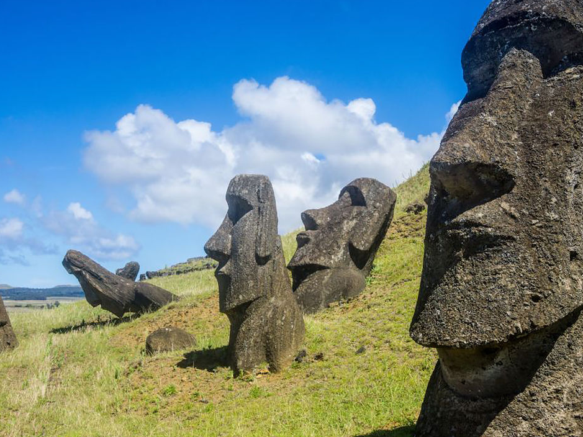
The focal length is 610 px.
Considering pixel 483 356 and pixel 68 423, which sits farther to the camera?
pixel 68 423

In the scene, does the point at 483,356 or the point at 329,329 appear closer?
the point at 483,356

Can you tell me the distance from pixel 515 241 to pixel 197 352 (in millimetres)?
9144

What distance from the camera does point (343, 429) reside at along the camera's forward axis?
281 inches

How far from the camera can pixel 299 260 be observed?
15.7 m

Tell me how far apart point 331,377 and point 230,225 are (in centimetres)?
389

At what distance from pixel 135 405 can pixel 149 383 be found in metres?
0.84

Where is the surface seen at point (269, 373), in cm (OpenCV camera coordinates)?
(-38, 269, 1055)

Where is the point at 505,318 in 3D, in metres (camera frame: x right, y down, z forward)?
(1.49, 0.69, 4.17)

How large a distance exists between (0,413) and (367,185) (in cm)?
1049

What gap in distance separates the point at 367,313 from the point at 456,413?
26.2ft

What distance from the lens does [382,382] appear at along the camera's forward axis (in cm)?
848

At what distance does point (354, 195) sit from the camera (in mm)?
17080

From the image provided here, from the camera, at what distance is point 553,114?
15.0 feet

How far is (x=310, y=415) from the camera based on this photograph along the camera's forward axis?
26.3ft

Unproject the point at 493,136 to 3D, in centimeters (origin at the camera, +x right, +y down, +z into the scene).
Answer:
(154, -62, 457)

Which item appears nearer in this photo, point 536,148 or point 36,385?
point 536,148

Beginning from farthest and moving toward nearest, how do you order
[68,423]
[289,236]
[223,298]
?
[289,236] > [223,298] > [68,423]

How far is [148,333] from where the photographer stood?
1539 centimetres

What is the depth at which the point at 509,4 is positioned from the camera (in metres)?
5.02

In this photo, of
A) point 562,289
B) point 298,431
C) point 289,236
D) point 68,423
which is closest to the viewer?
point 562,289

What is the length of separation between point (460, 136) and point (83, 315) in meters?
18.0

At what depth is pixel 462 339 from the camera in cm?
426
